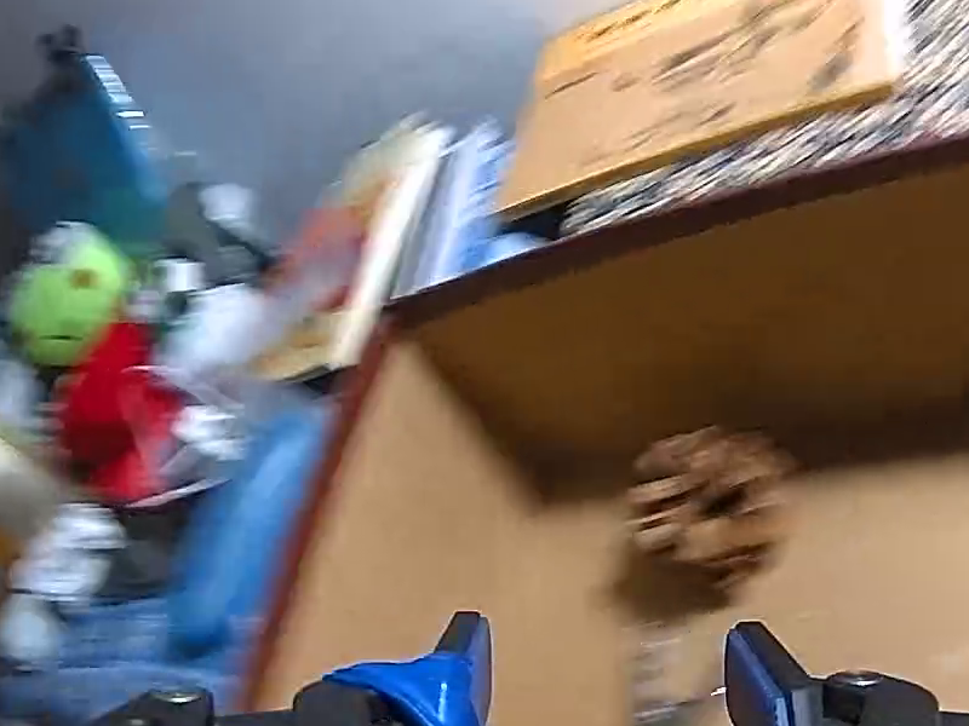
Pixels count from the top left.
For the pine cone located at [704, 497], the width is 4.9 cm.
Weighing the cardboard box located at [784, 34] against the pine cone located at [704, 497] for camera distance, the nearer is the pine cone.
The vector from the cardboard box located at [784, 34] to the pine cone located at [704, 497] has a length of 29.5 cm.
